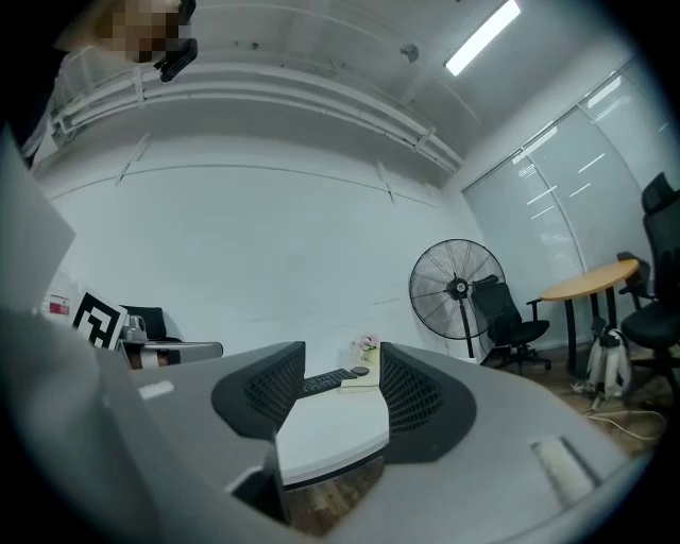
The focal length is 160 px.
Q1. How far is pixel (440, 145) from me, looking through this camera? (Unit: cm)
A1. 150.2 centimetres

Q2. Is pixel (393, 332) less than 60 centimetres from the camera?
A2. No

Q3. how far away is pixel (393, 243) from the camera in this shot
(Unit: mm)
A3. 1301 millimetres

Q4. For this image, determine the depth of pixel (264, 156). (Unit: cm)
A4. 108.0 centimetres

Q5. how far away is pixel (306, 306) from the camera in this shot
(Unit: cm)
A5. 86.2 centimetres

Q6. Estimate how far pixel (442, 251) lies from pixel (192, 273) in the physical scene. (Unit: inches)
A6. 65.7 inches

